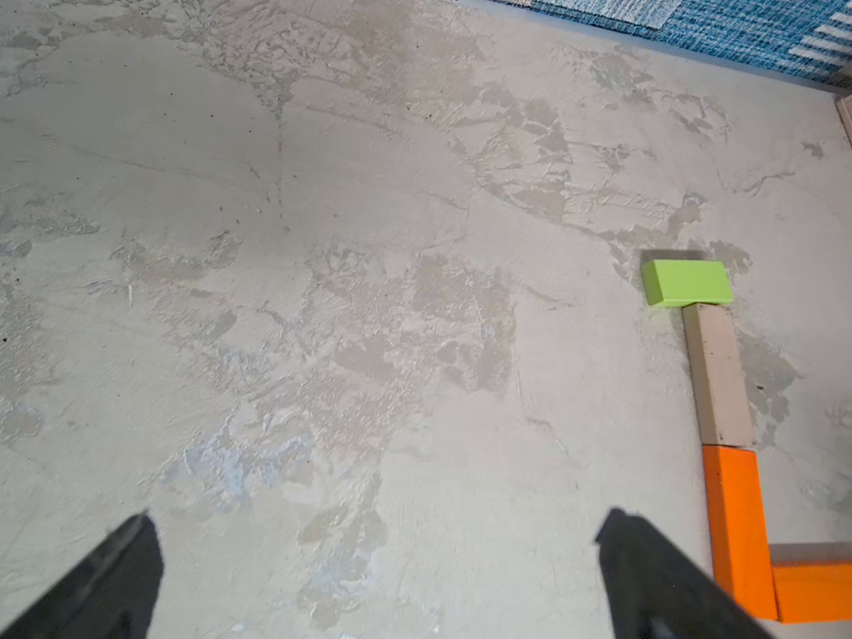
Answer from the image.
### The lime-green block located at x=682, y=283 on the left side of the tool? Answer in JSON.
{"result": false}

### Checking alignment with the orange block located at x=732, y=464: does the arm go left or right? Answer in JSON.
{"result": "right"}

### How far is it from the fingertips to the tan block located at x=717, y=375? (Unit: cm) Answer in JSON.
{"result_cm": 32.4}

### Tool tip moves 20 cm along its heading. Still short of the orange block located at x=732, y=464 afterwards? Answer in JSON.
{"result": false}

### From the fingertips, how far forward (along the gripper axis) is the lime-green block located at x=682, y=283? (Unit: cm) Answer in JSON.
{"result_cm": 24.5}

